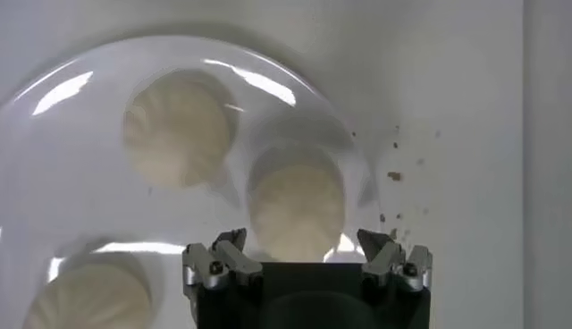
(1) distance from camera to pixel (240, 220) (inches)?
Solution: Approximately 9.9 in.
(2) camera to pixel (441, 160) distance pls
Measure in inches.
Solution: Somewhere near 11.5 in.
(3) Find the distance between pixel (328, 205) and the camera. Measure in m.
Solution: Looks like 0.257 m.
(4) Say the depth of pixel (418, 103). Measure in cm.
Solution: Around 28.6 cm.
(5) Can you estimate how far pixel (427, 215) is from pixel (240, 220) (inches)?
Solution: It comes to 7.2 in.
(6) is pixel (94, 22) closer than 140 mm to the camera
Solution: no
